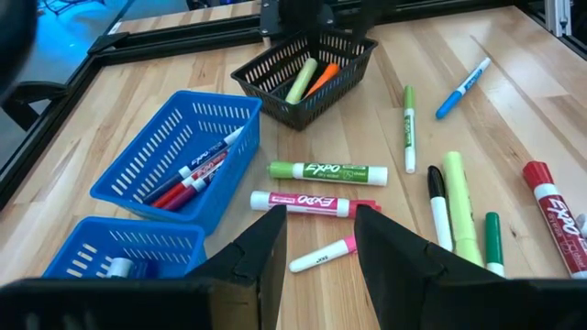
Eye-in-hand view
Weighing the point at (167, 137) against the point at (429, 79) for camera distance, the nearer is the point at (167, 137).
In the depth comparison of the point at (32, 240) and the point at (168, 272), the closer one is the point at (168, 272).
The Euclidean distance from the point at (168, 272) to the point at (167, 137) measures 151 millimetres.
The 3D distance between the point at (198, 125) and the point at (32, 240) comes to 210 millimetres.
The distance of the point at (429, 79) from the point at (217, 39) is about 349 millimetres.
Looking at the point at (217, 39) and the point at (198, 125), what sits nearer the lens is the point at (198, 125).
